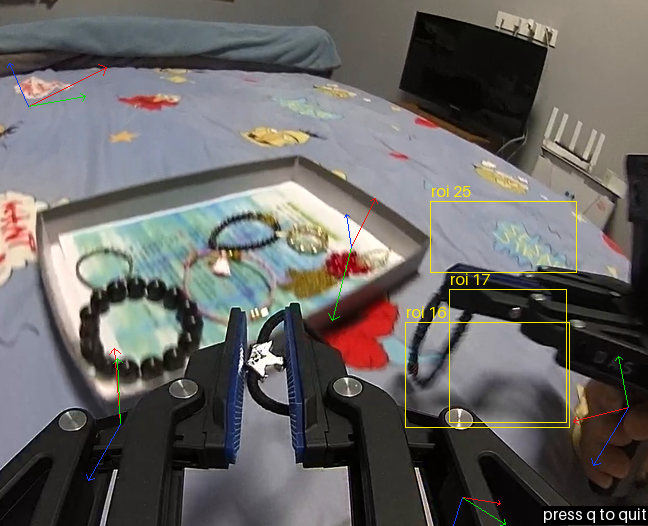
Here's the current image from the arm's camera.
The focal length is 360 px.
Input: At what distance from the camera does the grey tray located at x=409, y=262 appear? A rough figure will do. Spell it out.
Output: Thirty-one centimetres.
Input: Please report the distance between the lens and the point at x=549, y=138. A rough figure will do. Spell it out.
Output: One hundred twenty-five centimetres.
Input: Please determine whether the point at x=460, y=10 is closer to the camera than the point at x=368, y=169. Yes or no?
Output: No.
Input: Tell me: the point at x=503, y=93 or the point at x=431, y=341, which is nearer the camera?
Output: The point at x=431, y=341.
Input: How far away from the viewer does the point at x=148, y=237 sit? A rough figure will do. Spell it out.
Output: Twenty-eight centimetres.
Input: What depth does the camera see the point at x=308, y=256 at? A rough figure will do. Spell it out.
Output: Thirty-two centimetres.
